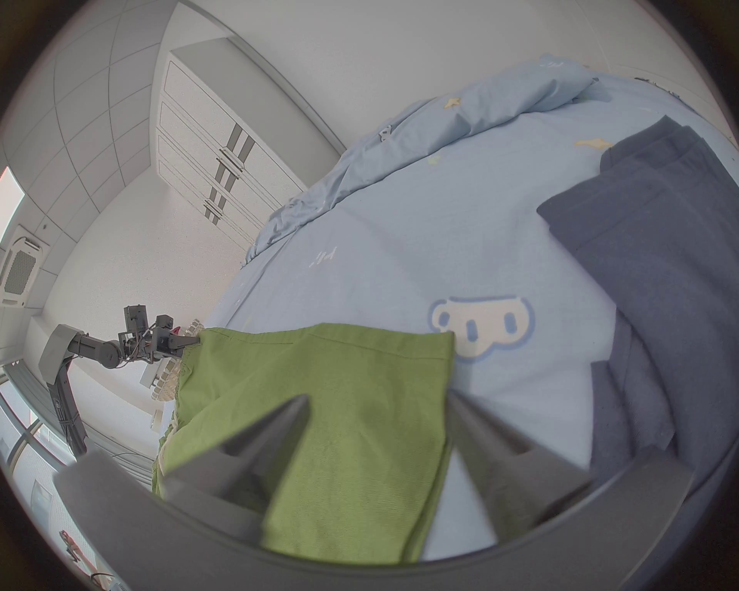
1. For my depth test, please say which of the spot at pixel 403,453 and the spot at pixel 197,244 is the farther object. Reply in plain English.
The farther one is the spot at pixel 197,244.
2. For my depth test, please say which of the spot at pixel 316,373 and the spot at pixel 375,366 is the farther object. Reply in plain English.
The farther one is the spot at pixel 316,373.
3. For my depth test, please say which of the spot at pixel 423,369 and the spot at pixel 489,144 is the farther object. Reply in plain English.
The farther one is the spot at pixel 489,144.
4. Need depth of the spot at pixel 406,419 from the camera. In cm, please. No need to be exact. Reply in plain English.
Roughly 8 cm.
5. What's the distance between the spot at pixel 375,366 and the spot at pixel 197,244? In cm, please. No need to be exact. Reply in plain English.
approx 284 cm
